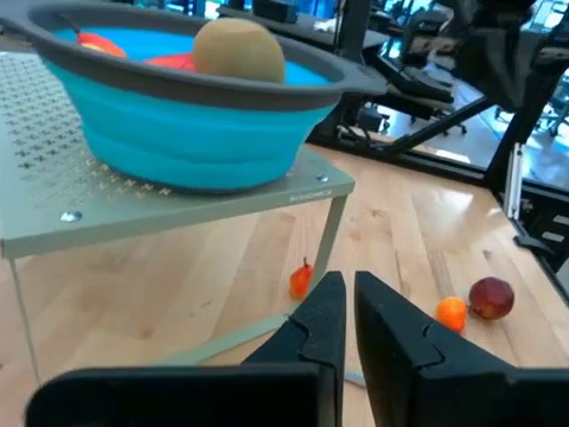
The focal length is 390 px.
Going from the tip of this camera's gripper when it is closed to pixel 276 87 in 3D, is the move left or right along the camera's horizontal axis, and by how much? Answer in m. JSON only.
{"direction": "left", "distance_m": 0.021}

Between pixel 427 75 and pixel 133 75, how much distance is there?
1204 mm

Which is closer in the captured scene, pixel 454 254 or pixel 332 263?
pixel 332 263

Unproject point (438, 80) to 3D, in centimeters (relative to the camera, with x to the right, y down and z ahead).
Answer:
(47.9, -41.5, 116.3)

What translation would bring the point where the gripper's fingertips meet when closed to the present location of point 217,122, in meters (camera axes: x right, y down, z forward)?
(-0.050, -0.064, 0.082)

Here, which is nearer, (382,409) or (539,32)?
(382,409)

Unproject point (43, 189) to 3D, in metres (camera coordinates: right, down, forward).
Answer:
(-0.132, -0.013, 0.218)

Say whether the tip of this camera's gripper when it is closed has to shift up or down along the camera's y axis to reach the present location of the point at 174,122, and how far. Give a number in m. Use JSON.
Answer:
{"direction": "up", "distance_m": 0.064}

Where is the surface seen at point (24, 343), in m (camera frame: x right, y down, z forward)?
(-0.198, 0.099, 0.304)

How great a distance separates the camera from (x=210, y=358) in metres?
0.319

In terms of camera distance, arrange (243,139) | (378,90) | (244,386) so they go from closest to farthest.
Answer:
1. (244,386)
2. (243,139)
3. (378,90)

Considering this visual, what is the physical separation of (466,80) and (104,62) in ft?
1.109

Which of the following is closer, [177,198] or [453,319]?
[177,198]

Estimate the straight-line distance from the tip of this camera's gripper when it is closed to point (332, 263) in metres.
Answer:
0.356

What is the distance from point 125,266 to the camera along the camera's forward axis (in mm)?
394

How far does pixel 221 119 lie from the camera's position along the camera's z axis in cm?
18.8

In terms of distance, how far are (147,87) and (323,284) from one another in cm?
12.9

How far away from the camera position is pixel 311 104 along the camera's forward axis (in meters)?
0.203

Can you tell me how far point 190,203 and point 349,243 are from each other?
30.5cm

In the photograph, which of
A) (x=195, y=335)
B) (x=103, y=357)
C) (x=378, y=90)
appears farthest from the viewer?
(x=195, y=335)

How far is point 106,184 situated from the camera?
0.235 m

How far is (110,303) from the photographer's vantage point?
35.1 centimetres

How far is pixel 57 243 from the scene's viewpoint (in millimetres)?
195

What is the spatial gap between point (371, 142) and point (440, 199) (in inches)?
7.64

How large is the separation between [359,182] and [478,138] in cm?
419.8

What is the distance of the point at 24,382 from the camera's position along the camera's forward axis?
0.278 m

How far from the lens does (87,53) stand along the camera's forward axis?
16.8 cm
